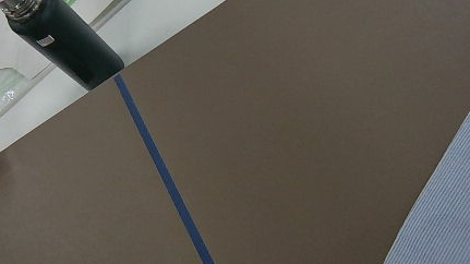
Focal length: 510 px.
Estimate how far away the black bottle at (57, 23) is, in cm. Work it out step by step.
True size ≈ 6.7 cm
Edge pixels: (34, 47), (71, 9)
Apparent size = √((71 − 34)² + (47 − 9)²) = 53 px
Depth = focal length × true size / apparent size = 510 × 6.7 / 53 = 64.5 cm
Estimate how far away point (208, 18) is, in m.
0.625
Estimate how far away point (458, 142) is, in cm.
47.3
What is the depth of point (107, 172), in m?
0.583
